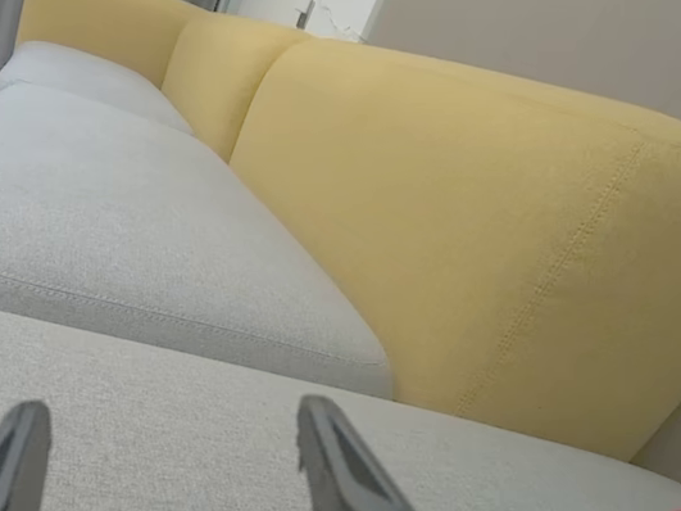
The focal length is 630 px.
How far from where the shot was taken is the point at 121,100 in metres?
1.700

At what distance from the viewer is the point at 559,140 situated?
0.775 meters

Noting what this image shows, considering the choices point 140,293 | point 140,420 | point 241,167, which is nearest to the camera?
point 140,420

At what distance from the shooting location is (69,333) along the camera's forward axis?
1.377ft

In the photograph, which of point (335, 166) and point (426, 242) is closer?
point (426, 242)

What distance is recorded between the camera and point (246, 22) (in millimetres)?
2084

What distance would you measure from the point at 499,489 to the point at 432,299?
380mm

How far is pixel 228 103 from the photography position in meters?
1.760

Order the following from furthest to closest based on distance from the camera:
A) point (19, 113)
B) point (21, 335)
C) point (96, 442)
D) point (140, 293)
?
point (19, 113)
point (140, 293)
point (21, 335)
point (96, 442)

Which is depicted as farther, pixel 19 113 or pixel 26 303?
pixel 19 113

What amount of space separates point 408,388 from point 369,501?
736 millimetres

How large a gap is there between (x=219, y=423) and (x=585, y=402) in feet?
1.774

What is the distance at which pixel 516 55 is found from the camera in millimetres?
1393

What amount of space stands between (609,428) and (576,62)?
68.6cm

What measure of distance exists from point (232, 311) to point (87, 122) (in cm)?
66.8

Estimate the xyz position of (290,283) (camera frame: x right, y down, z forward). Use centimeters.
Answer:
(-6.0, 3.3, 78.1)

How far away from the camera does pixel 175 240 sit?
71.5 cm

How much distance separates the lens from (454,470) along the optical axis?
17.91 inches

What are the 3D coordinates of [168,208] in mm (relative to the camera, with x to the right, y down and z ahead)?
(-218, -64, 808)

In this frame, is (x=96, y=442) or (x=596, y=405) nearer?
(x=96, y=442)

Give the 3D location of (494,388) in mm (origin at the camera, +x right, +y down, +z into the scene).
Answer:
(167, 149, 746)

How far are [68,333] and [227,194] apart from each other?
67.9cm

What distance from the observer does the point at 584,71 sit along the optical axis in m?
1.233
